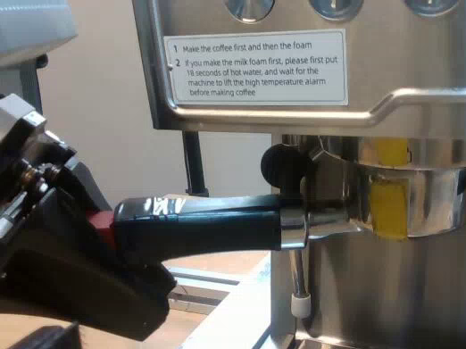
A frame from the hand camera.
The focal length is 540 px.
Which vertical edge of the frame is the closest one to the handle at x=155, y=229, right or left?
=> left
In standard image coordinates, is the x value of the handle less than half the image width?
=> yes
